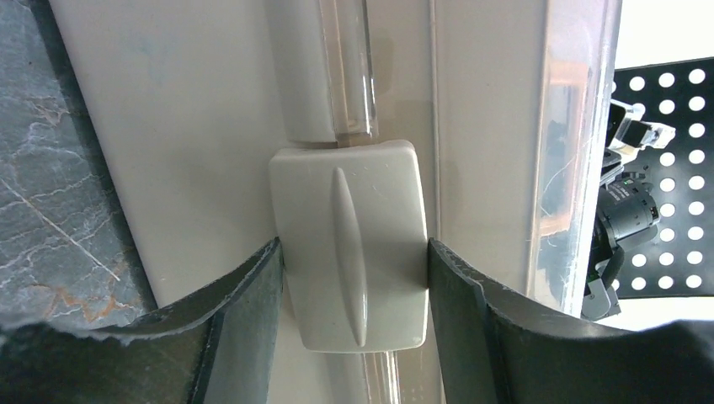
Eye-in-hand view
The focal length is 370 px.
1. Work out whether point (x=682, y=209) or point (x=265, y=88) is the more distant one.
Point (x=682, y=209)
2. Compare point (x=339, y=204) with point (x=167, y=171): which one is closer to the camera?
Point (x=339, y=204)
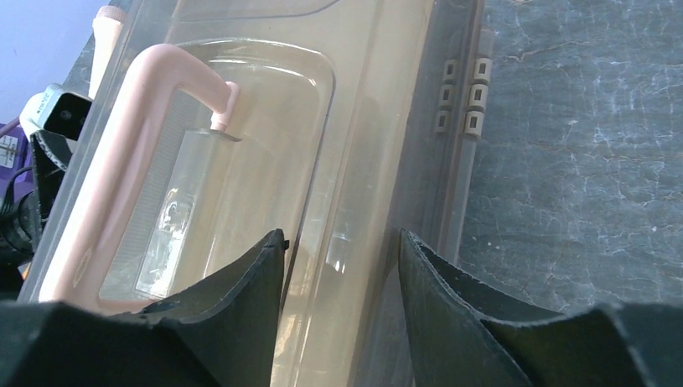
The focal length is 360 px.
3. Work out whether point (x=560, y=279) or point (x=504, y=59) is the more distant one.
Point (x=504, y=59)
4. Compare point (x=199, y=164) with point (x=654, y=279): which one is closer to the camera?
Point (x=199, y=164)
